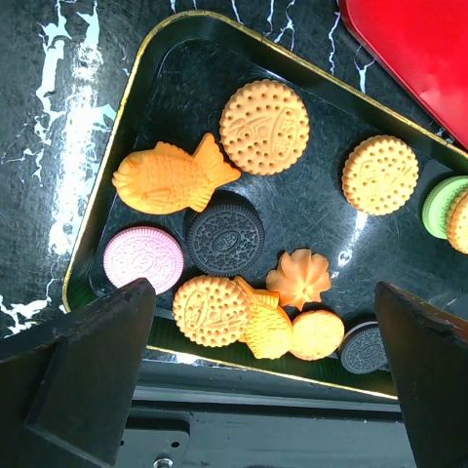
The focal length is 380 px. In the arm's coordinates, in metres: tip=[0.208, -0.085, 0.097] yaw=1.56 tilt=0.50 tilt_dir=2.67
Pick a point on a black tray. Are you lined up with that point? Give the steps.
Black tray: pixel (324, 210)
Spot straight below the gripper: (237, 219)
Gap right in the image ≈ 0.057 m
Gap up in the image ≈ -0.003 m
Image right, in the arm's axes = (cos(yaw), sin(yaw)) = (cos(1.56), sin(1.56)) = (0.011, 1.000)
Image up, in the arm's axes = (-sin(yaw), cos(yaw)) = (-1.000, 0.011)
Move = gap right × image right + gap up × image up = 0.057 × (0.011, 1.000) + (-0.003) × (-1.000, 0.011) = (0.004, 0.057) m
New position = tip + move = (0.208, -0.085) + (0.004, 0.057) = (0.212, -0.028) m
Distance to move = √(0.004² + 0.057²) = 0.057 m
Lined up (within 0.02 m)? 0.057 ≥ 0.02, so no
